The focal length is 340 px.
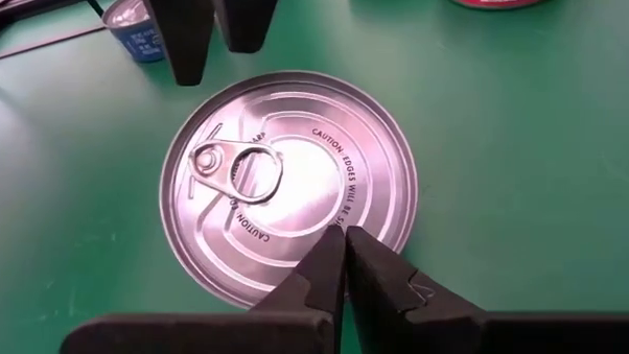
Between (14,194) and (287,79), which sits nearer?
(287,79)

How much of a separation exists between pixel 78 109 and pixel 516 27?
278 mm

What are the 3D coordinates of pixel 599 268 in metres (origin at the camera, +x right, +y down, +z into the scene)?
(0.090, 0.029, 0.105)

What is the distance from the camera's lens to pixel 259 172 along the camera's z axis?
11.4cm

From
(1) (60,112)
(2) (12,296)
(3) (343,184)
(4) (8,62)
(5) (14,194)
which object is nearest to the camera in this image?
(3) (343,184)

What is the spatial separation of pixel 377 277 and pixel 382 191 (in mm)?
43

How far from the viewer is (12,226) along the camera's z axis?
18.4 centimetres

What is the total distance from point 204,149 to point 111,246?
0.273 feet

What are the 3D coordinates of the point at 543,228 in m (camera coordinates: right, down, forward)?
(0.080, 0.018, 0.116)

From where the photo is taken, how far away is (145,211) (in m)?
0.166

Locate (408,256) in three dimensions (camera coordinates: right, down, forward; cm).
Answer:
(3.4, 2.9, 12.2)

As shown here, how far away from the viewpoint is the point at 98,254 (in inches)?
6.21

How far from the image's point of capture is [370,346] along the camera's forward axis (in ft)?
0.254

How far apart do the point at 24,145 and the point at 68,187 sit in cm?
7.1

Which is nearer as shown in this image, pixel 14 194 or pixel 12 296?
pixel 12 296

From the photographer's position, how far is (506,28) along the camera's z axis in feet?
0.578

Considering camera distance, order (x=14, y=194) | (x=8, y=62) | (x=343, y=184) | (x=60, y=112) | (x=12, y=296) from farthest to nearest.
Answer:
(x=8, y=62) > (x=60, y=112) > (x=14, y=194) > (x=12, y=296) > (x=343, y=184)

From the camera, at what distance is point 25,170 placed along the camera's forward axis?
0.210 meters

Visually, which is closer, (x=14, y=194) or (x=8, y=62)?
(x=14, y=194)

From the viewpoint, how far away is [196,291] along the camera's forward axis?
0.441 feet

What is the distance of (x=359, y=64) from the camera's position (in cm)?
18.8

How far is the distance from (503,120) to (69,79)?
0.990 ft

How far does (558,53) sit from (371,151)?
11.6 centimetres
